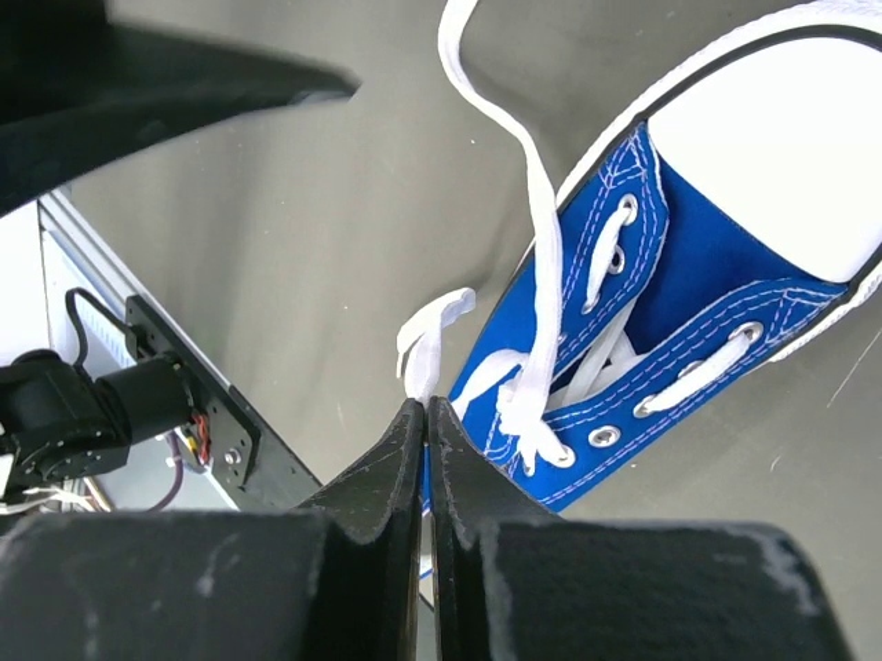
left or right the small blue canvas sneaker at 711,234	right
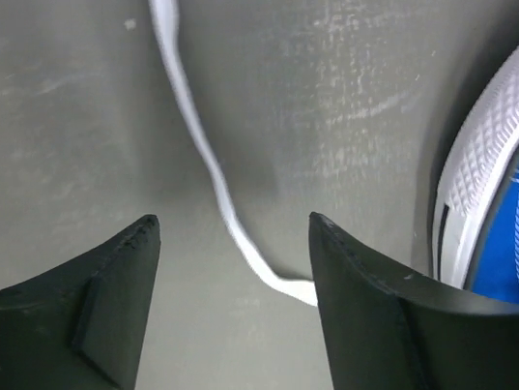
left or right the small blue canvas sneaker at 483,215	right
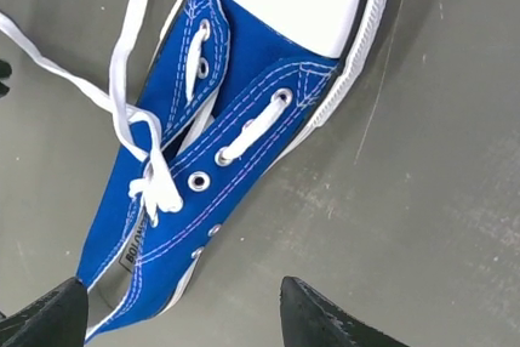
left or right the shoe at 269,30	right
